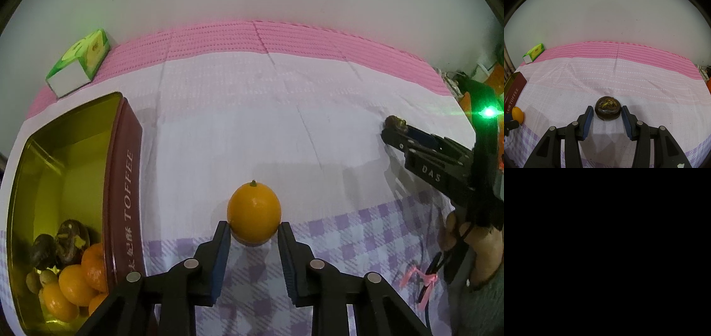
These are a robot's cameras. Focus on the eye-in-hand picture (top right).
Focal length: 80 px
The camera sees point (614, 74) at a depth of 0.175m.
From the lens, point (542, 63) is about 0.238m away.
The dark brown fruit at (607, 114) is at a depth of 0.102m.
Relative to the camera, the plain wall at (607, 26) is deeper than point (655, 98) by 0.123m.
